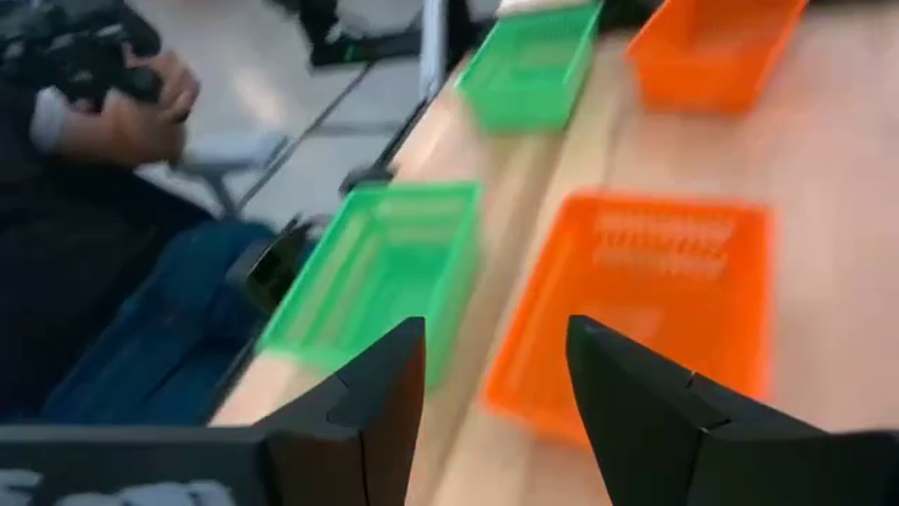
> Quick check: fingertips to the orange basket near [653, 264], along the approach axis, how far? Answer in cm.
That'd be 17.6cm.
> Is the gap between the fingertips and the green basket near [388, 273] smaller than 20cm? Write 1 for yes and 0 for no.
0
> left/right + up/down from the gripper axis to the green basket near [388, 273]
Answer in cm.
It's 6.2cm to the left and 8.8cm down.
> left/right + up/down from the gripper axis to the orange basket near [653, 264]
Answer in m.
Shift 0.120m to the right and 0.052m down.
